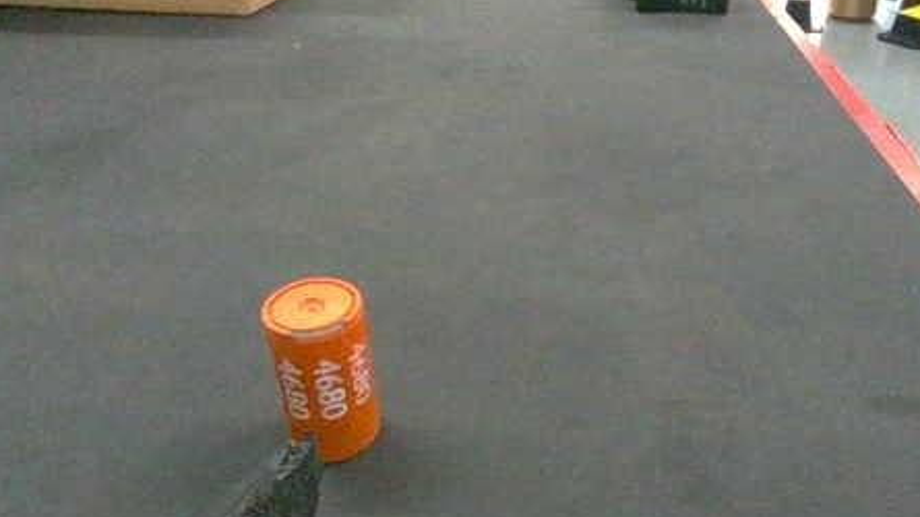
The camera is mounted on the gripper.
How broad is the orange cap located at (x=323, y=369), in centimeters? ~4.4 cm
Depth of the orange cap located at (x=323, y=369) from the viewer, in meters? ~0.380 m
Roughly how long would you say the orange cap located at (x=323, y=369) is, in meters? ~0.092 m
